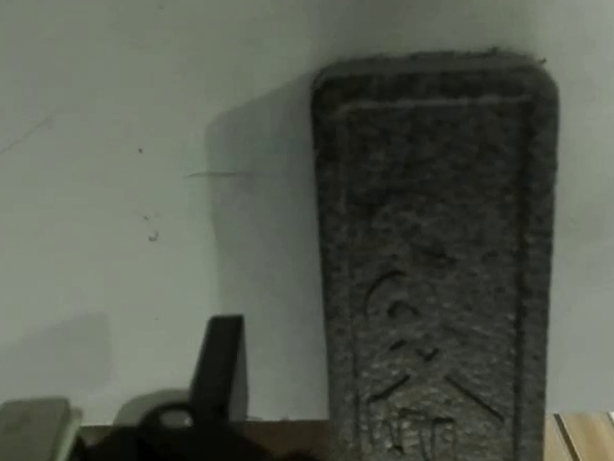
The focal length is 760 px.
How far is pixel (550,60) from pixel (538,292)? Answer in inches. Digits only. -> 2.3
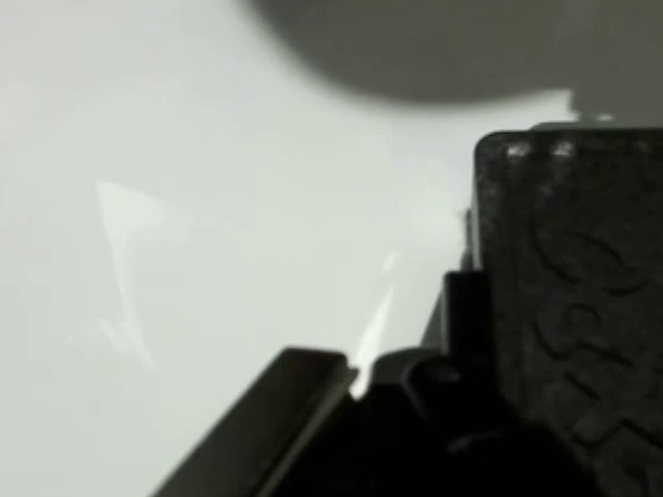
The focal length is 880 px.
How far is pixel (639,347) from pixel (269,446)? Answer in inches. Digits only. -> 2.8
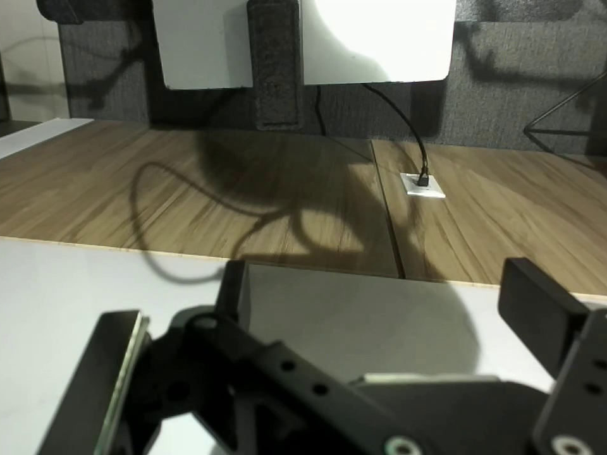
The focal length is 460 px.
How far is pixel (175,217) from pixel (604,302)? Answer in inches. Digits only. -> 28.0
